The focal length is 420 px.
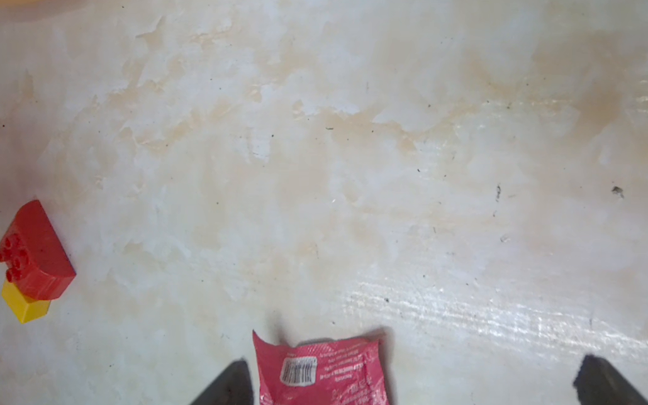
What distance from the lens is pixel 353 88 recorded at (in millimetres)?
199

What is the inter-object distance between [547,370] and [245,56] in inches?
8.00

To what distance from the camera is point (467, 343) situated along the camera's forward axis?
0.190m

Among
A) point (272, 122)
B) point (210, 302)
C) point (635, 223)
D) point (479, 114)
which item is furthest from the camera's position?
point (210, 302)

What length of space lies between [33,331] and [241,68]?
0.957 feet

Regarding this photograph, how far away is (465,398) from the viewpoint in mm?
195

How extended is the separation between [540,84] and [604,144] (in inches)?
1.29

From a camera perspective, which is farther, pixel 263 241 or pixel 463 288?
pixel 263 241

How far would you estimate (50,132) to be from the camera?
34.9cm

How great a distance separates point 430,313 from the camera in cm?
19.7

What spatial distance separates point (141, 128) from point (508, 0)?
233 mm

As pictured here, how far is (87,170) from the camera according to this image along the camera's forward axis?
0.331 meters

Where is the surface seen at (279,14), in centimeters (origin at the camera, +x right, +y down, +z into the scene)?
(-2.1, -9.0, 21.6)

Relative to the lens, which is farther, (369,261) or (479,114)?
(369,261)

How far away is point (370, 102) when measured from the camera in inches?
7.68

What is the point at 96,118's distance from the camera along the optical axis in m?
0.316

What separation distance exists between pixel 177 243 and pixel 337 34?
163mm

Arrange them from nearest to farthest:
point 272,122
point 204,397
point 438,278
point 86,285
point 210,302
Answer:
point 204,397, point 438,278, point 272,122, point 210,302, point 86,285

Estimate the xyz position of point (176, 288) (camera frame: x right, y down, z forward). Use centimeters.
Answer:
(-8.7, 4.7, 29.9)

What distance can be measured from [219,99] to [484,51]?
15.2 centimetres

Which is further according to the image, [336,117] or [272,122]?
[272,122]

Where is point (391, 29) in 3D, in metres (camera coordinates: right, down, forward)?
(0.031, -0.073, 0.182)

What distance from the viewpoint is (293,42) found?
21.4 centimetres
